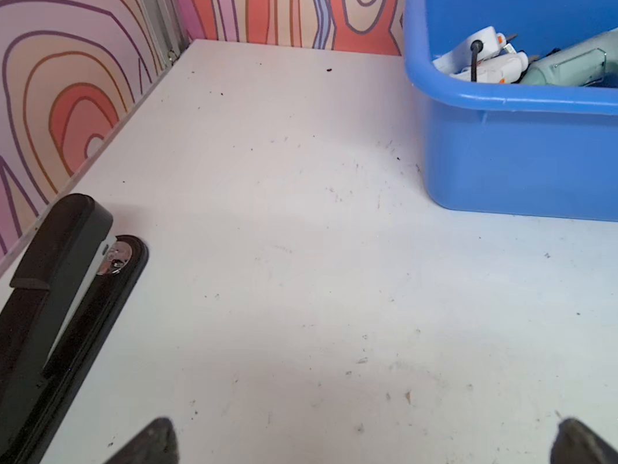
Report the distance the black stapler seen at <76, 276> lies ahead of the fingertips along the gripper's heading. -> 13.7 cm
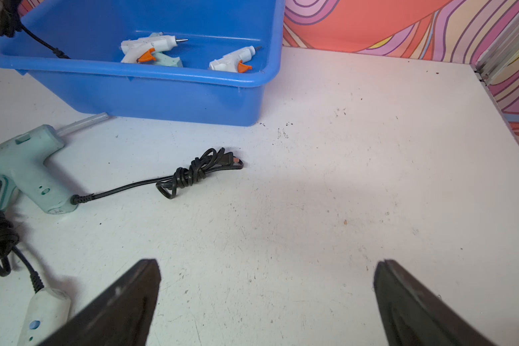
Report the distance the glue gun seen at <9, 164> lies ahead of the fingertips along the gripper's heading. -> 20.5 cm
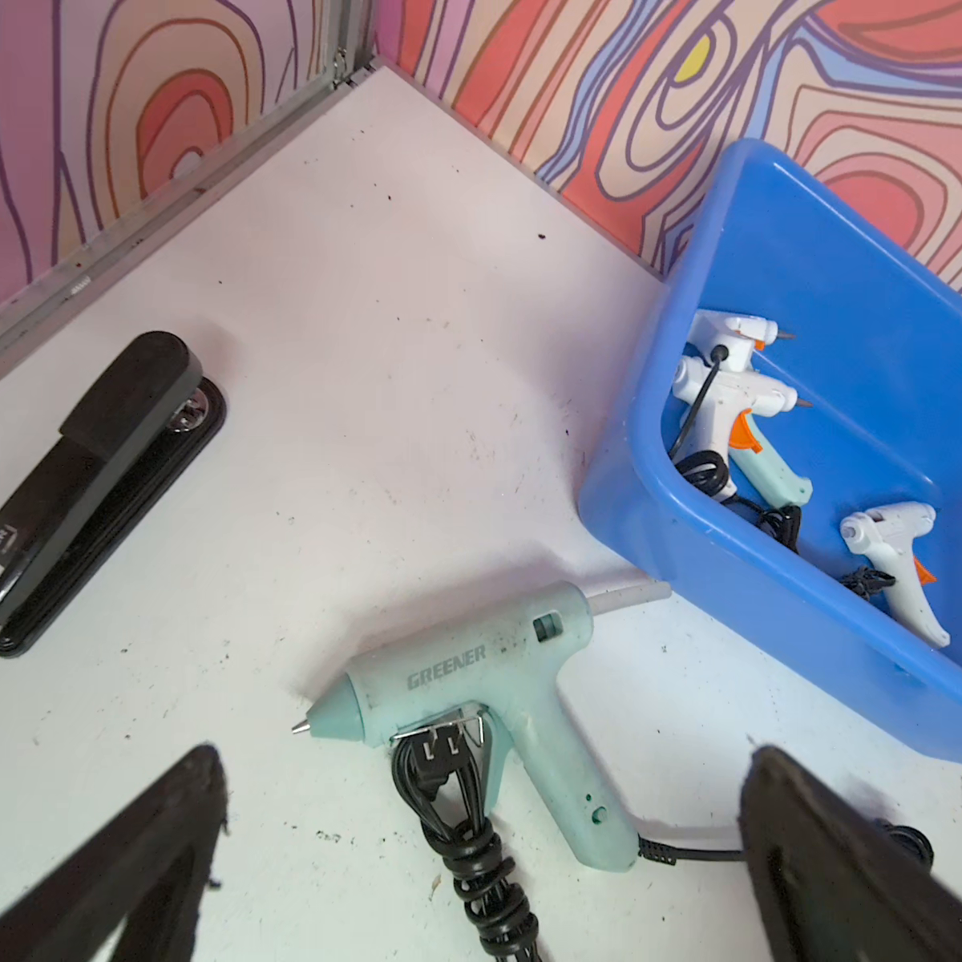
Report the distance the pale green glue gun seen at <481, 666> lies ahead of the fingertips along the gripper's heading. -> 14.8 cm
